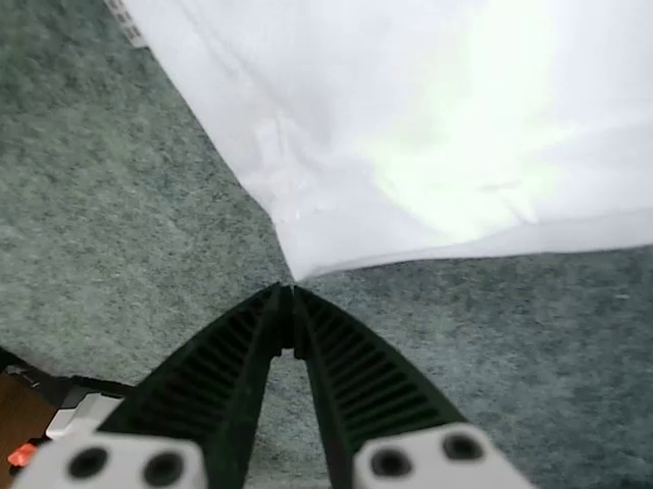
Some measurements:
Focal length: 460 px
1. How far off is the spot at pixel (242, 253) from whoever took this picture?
6.1 inches
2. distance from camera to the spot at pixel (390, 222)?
5.3 inches
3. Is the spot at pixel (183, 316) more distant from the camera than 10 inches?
no
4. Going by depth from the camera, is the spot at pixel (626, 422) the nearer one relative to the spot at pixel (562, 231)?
no
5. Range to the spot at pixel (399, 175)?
4.9 inches
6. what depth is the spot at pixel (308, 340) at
4.5 inches
